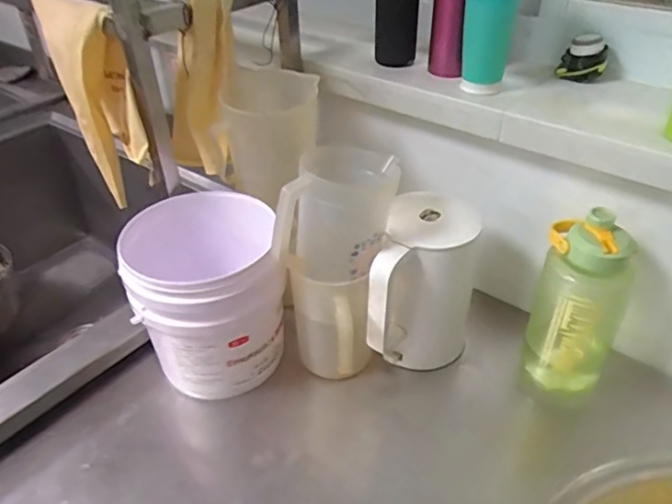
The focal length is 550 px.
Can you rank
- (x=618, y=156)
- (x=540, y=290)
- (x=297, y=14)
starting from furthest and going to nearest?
1. (x=297, y=14)
2. (x=540, y=290)
3. (x=618, y=156)

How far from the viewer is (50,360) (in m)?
0.80

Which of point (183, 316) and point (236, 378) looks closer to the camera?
point (183, 316)

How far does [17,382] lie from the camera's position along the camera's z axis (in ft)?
2.52

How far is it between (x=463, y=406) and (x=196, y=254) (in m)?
0.51

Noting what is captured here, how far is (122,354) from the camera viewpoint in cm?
84.4

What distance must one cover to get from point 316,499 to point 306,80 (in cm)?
58.2

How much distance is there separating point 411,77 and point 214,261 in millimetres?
453

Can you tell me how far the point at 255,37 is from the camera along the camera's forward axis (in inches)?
34.55

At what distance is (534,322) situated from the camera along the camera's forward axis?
2.556 ft

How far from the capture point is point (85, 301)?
1467mm

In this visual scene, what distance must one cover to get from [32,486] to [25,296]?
2.925 ft

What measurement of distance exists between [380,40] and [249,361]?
55.2 cm

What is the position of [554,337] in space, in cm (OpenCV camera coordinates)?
(29.6, 11.6, 74.4)

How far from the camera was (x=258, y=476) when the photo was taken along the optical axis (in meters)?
0.71

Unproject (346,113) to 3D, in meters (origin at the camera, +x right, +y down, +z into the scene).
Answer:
(0.018, -0.249, 0.994)

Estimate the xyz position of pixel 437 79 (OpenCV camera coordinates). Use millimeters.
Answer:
(167, -285, 912)

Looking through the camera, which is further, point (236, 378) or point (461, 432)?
point (461, 432)

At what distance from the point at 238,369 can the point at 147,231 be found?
0.757ft

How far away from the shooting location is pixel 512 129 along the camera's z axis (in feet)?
2.47

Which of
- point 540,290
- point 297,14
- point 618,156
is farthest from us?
point 297,14

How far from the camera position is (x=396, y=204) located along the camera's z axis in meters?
0.77

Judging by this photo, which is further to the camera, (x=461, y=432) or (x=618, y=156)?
(x=461, y=432)
